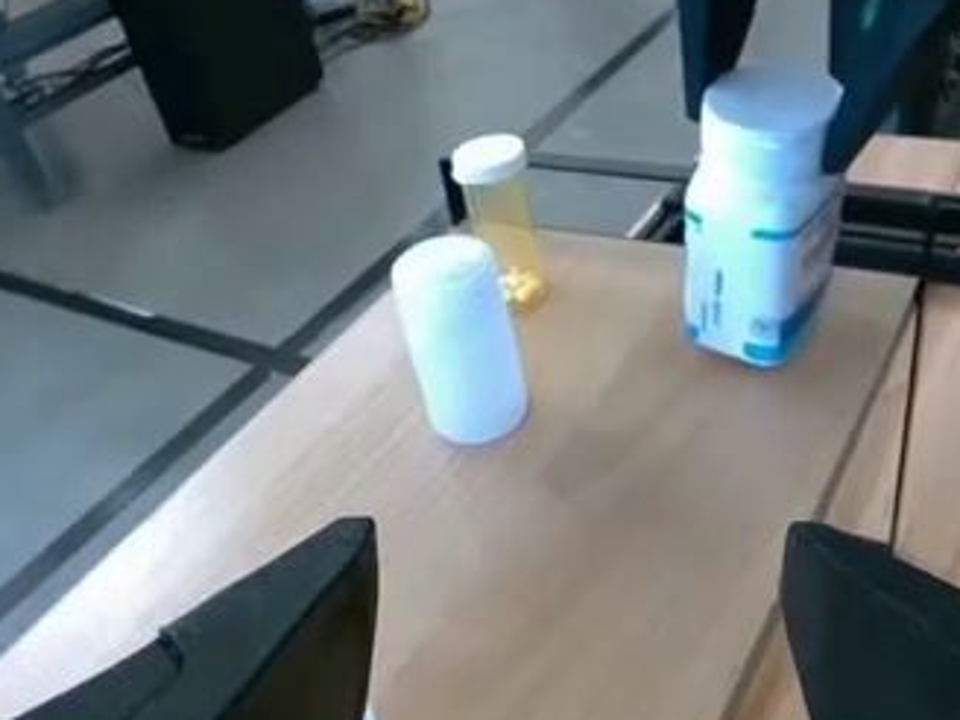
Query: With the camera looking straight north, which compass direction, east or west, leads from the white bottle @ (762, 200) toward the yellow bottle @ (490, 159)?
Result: west
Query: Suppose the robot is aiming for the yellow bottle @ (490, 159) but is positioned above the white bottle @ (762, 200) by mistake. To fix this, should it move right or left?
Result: left
